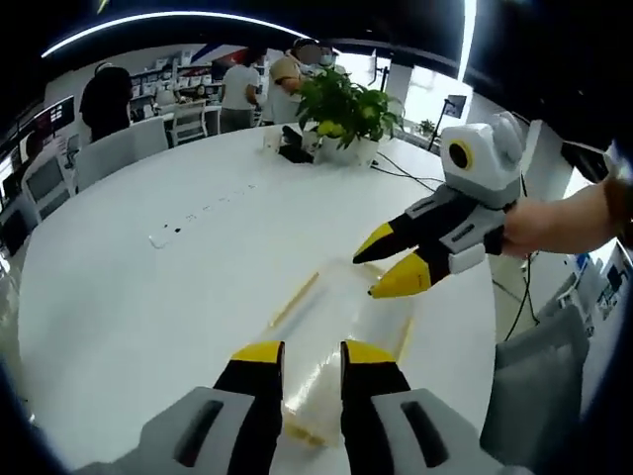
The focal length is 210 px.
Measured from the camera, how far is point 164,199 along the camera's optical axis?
1.273 ft

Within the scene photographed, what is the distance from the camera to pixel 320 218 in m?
0.41

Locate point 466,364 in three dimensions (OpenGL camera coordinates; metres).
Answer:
(0.220, -0.171, -0.203)

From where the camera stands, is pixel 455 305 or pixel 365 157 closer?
pixel 455 305

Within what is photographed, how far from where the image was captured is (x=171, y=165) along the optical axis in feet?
1.76

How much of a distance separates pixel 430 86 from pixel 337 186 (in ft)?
18.65

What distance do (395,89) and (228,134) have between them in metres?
5.39

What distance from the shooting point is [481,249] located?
0.12 m

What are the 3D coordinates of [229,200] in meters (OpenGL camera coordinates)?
(-0.177, 0.095, -0.413)

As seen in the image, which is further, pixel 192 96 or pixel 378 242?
pixel 192 96

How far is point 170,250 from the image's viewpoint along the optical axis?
0.28 metres

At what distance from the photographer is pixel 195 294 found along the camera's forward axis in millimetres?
238

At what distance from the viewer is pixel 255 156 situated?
2.067ft

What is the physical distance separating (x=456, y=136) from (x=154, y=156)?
0.93 meters

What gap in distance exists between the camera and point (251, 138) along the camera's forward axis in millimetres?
829

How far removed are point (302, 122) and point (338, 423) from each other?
0.80m

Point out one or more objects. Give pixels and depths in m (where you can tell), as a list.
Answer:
- white round counter [148,287]: 0.226 m
- potted green plant [346,109]: 0.533 m
- clear plastic food container [331,327]

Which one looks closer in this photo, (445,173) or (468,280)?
(445,173)
